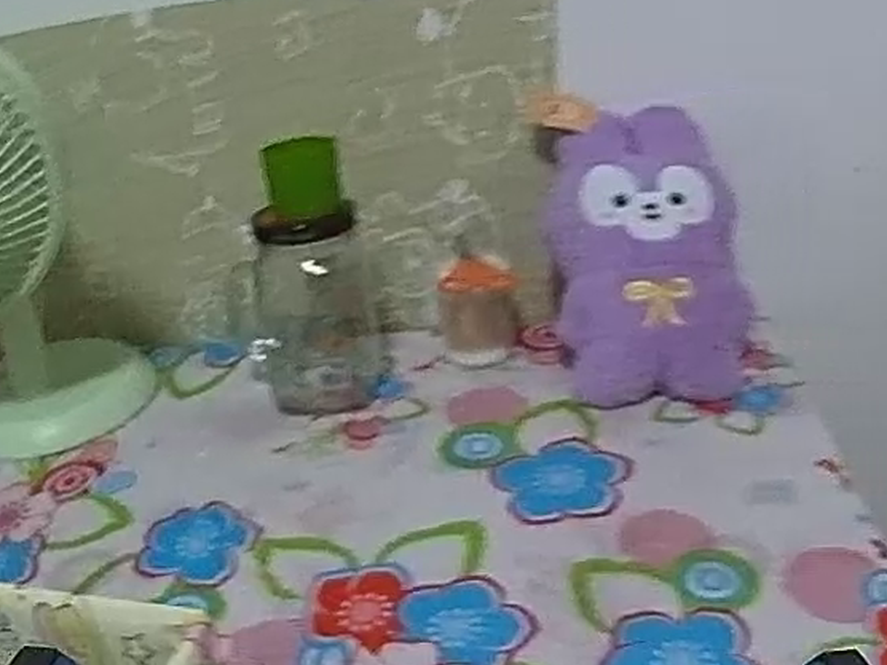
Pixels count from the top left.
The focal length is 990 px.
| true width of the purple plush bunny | 12 centimetres |
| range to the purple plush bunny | 66 centimetres |
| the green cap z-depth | 63 centimetres |
